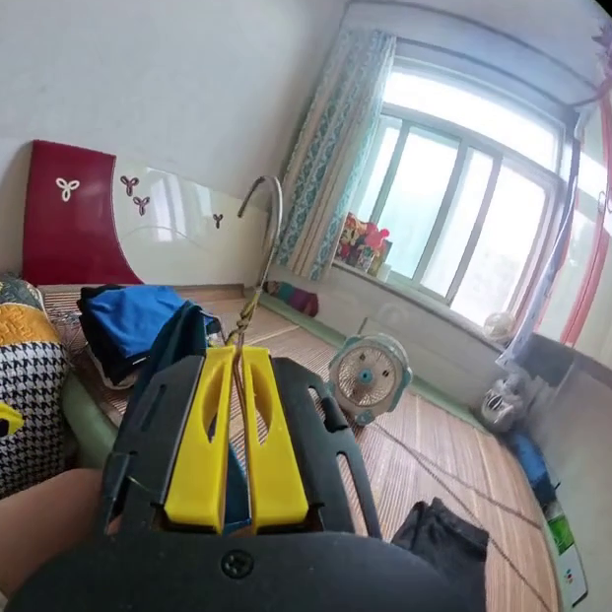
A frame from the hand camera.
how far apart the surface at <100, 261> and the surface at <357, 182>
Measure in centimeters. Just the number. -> 164.6
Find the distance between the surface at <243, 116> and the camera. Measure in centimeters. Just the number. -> 136.9
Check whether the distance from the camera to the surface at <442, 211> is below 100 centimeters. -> no
